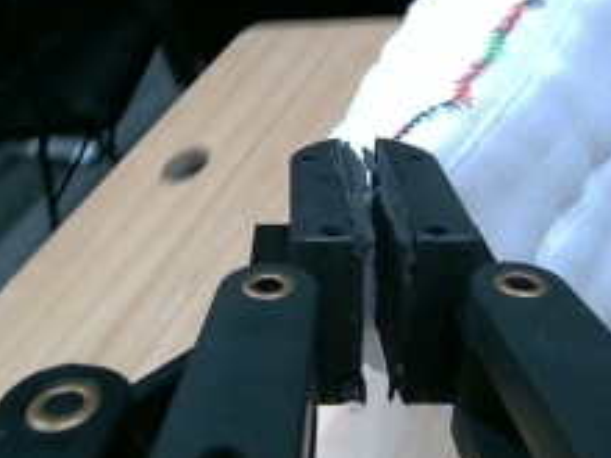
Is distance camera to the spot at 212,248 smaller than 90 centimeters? Yes
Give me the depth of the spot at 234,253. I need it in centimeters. 46.4 centimeters
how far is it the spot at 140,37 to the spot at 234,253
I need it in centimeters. 109.3 centimeters
